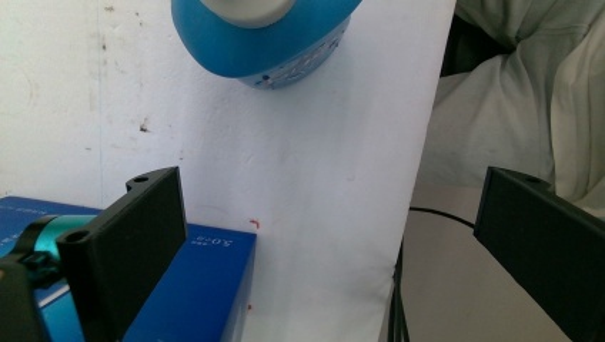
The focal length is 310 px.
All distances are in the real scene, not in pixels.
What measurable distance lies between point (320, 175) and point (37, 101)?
26.6 centimetres

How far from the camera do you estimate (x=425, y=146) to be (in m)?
0.422

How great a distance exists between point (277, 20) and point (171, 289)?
18.6 cm

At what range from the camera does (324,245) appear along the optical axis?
1.011 ft

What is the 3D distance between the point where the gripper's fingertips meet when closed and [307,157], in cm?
17.5

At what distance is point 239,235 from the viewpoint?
294mm

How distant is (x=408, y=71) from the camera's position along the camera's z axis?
26.9 cm

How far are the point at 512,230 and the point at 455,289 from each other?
113.2cm

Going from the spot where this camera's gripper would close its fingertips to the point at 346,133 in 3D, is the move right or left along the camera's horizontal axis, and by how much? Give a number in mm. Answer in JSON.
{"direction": "right", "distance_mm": 30}

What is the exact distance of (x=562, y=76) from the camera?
0.373 meters

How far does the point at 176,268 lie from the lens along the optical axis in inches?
9.08

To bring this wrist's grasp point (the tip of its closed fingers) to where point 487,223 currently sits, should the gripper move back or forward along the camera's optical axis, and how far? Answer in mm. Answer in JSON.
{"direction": "back", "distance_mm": 19}

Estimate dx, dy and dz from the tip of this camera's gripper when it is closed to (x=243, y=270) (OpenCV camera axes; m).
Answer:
(-0.056, 0.071, 0.131)

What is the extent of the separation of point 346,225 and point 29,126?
0.310 meters

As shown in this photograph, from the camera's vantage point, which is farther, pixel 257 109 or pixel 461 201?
pixel 461 201

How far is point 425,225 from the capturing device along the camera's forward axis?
983 mm

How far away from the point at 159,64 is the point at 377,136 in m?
0.204

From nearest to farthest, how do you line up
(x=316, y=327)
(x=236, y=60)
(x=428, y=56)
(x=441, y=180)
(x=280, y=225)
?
1. (x=236, y=60)
2. (x=428, y=56)
3. (x=280, y=225)
4. (x=316, y=327)
5. (x=441, y=180)

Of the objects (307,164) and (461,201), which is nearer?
(307,164)

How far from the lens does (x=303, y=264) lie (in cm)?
31.3

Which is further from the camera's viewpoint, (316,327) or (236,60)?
(316,327)

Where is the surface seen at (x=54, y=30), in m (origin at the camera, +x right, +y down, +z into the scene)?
(-0.213, -0.121, 0.264)

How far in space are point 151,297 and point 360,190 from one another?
19.0cm

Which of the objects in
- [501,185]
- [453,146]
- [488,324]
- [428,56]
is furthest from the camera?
[488,324]

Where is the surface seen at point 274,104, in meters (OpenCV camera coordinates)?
(-0.025, -0.059, 0.277)

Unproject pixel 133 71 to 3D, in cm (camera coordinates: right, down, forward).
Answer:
(-14.9, -8.8, 27.1)

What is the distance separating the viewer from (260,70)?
0.122 meters
